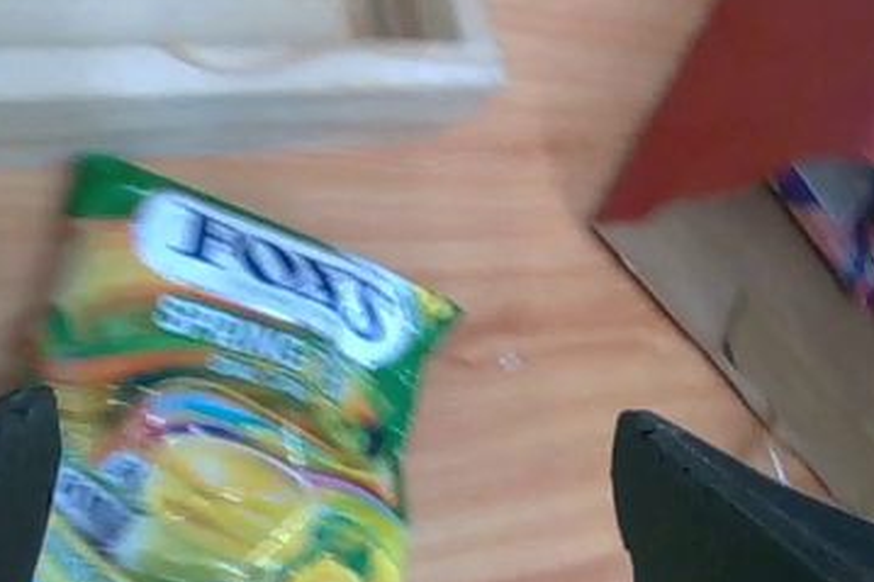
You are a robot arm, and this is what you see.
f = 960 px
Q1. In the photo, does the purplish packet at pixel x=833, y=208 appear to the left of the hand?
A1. No

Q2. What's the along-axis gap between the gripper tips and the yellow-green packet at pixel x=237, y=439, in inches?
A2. 2.4 inches

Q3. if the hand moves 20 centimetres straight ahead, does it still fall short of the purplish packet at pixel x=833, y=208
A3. Yes

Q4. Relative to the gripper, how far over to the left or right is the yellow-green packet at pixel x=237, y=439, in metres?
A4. Left by 0.029 metres

